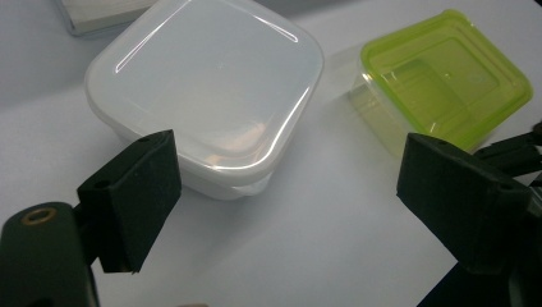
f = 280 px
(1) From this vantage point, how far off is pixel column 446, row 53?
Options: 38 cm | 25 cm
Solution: 25 cm
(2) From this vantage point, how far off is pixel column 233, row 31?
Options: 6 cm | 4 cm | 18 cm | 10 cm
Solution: 18 cm
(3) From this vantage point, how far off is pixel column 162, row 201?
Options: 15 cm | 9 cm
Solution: 9 cm
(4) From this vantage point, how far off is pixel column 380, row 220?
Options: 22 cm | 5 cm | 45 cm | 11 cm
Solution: 22 cm
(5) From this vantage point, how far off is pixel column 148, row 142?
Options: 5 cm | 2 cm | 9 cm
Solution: 9 cm
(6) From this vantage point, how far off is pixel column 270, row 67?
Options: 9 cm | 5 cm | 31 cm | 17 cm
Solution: 17 cm
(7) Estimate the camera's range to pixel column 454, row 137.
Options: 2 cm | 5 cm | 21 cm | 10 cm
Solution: 21 cm
